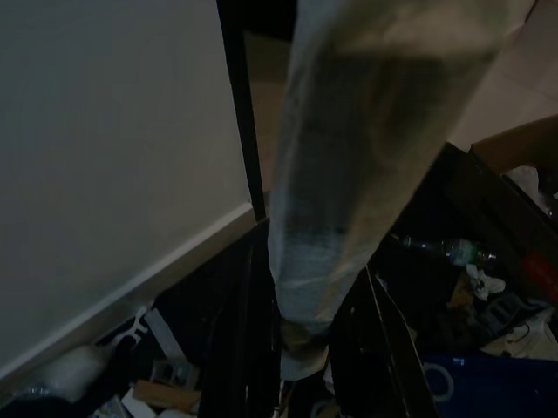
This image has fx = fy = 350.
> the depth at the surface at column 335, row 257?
2.3 in
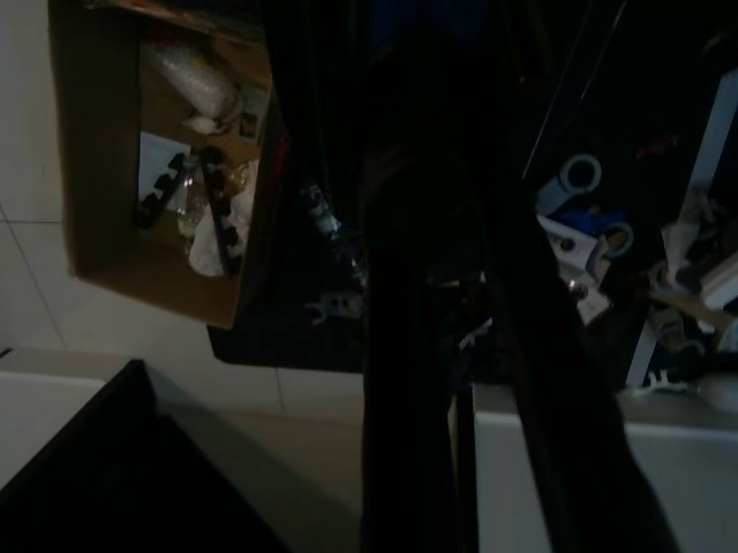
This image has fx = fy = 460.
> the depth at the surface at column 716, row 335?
22.4 in
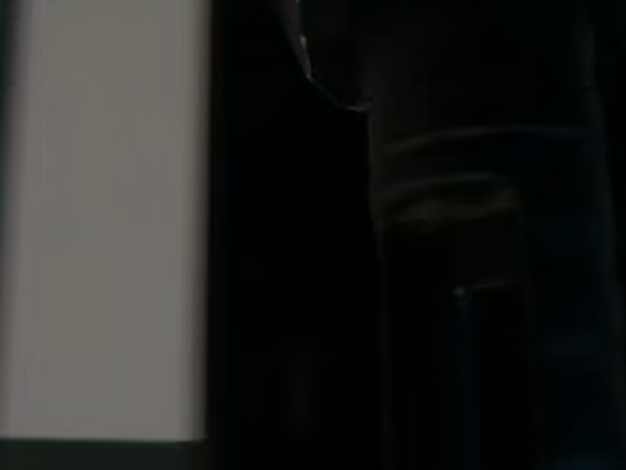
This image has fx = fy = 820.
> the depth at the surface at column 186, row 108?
29.5 in
